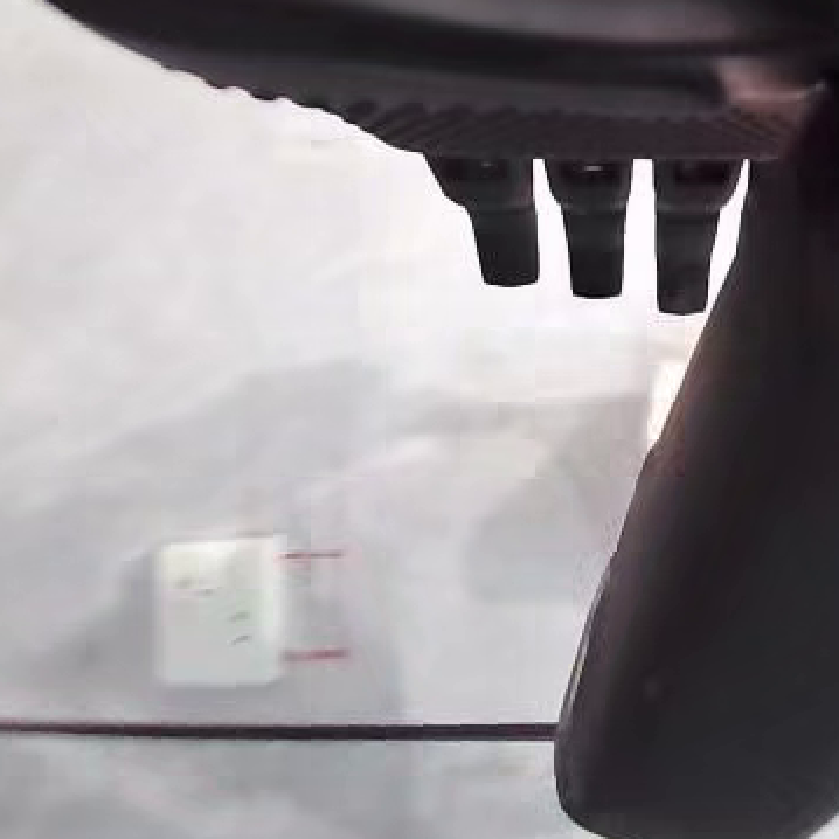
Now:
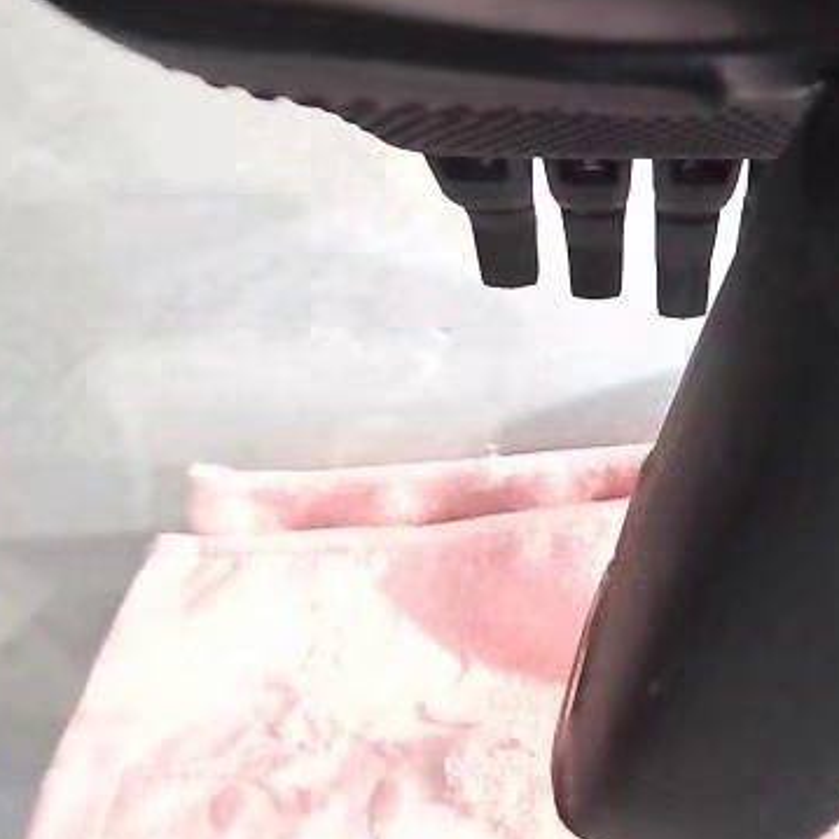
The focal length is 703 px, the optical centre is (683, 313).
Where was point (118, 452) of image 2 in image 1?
out of view
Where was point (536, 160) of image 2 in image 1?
on the gripper
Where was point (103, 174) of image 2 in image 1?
out of view
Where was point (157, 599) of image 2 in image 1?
out of view
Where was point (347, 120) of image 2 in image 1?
on the gripper
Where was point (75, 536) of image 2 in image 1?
out of view
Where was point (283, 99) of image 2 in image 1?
on the gripper
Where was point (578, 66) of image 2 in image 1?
on the gripper
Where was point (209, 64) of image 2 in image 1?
on the gripper
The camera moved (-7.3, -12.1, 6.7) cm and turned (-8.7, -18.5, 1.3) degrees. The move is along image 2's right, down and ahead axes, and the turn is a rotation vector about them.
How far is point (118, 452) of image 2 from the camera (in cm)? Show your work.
In image 1: out of view, so can't triangulate
Estimated depth ≈ 32.7 cm
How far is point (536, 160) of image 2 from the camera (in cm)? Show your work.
In image 1: it moves with the camera, so can't triangulate
Estimated depth ≈ 5.6 cm
